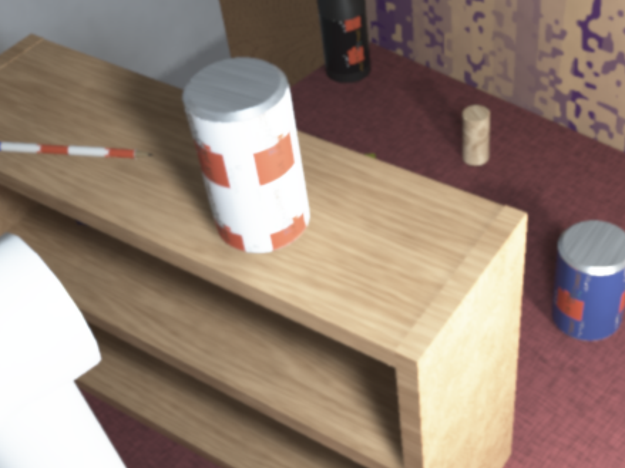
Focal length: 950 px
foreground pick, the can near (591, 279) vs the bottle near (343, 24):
the can
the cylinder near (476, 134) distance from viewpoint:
114.1 centimetres
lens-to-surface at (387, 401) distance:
74.0 centimetres
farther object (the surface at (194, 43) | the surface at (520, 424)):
the surface at (194, 43)
